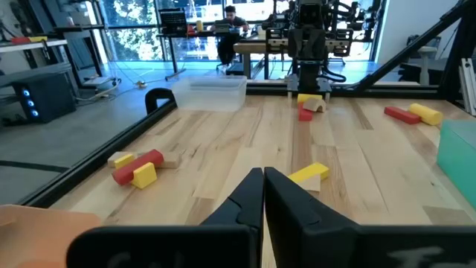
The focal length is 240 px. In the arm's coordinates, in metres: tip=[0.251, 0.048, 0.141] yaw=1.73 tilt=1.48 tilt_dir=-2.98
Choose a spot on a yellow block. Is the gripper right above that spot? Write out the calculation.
Yellow block: pixel (309, 173)
Going straight down, the gripper lands: below the picture
Offset right in the picture ~ 0.086 m
Offset up in the picture ~ 0.206 m
Picture right, in the arm's axes = (cos(yaw), sin(yaw)) = (cos(1.73), sin(1.73)) = (-0.159, 0.987)
Picture up, in the arm's axes = (-sin(yaw), cos(yaw)) = (-0.987, -0.159)
Move = offset right * picture right + offset up * picture up = 0.086 * (-0.159, 0.987) + 0.206 * (-0.987, -0.159) = (-0.217, 0.052) m
New position = tip + move = (0.251, 0.048) + (-0.217, 0.052) = (0.034, 0.100) m
Distance to move = sqrt((-0.217)**2 + 0.052**2) = 0.223 m
Lined up (within 0.02 m)? 0.223 >= 0.02, so no
